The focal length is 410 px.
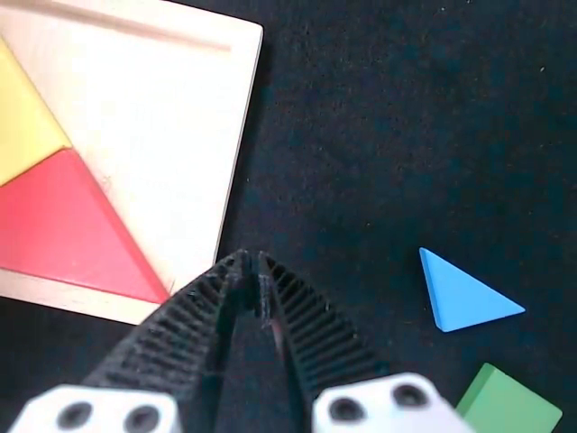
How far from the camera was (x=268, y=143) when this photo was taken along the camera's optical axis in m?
0.163

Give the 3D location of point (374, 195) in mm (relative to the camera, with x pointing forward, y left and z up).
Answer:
(166, -37, 6)

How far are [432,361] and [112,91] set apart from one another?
168mm

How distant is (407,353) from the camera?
170 mm

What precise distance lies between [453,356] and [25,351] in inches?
6.77

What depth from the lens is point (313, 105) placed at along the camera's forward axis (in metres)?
0.163

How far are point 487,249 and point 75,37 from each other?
183mm

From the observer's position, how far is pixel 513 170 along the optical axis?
169mm

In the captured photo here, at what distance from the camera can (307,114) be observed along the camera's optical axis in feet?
0.536

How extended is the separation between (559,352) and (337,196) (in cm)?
11.6

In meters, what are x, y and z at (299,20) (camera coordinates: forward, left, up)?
(0.162, -0.006, 0.075)

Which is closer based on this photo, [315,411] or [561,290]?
[315,411]

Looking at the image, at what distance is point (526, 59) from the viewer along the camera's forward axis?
16.7 centimetres

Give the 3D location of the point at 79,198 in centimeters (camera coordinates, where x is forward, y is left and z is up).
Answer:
(15.7, 7.8, 0.5)

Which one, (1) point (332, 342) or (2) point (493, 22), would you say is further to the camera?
(2) point (493, 22)

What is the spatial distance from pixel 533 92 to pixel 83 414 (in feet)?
0.616

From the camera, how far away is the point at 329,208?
0.543 ft

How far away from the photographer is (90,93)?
0.518 ft

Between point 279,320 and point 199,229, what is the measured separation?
70 mm

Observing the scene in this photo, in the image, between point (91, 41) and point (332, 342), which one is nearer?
point (332, 342)

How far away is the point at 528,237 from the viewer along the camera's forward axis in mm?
170
